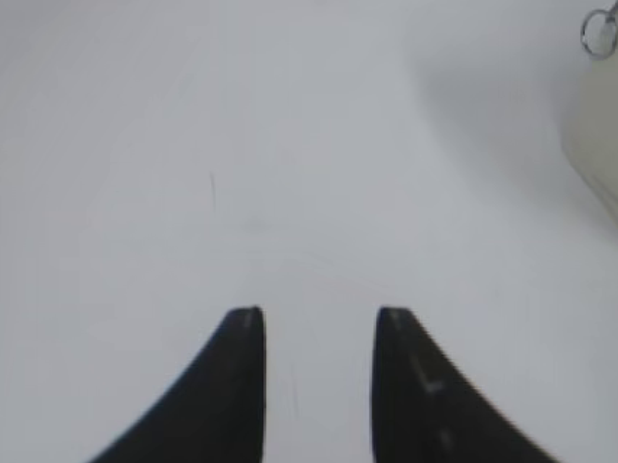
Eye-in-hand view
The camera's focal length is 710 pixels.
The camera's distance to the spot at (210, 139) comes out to 20.0 inches.
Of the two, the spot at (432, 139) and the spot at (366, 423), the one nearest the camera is the spot at (366, 423).
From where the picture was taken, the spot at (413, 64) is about 22.3 inches away.
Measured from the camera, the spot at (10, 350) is 15.9 inches away.
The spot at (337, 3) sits 24.3 inches from the camera.
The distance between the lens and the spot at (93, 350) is 15.9 inches.
